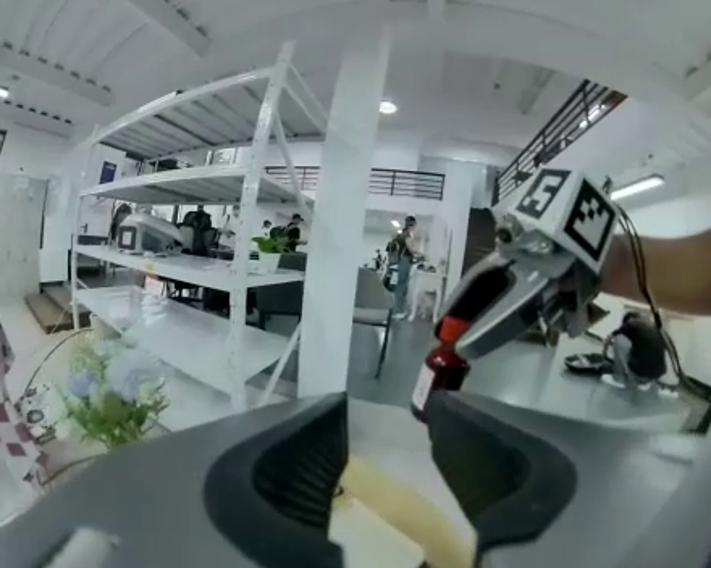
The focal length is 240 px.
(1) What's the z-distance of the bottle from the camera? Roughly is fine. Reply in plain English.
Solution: 0.2 metres from the camera.
